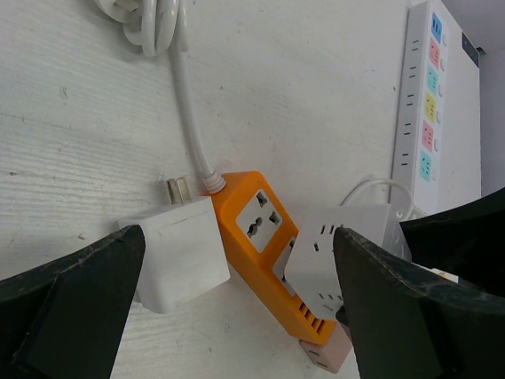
What is the depth value of the strip at (252, 224)?
Answer:
about 24.3 centimeters
How far does the hand need to go straight ahead to be even with the white charger block at (177, 264)?
Answer:
about 1.5 centimeters
Is the tool tip left of the white charger block at (177, 264)? Yes or no?
Answer:
no
How far does the strip at (252, 224) sit to either side of the jaws?
Answer:
right by 0.7 centimeters
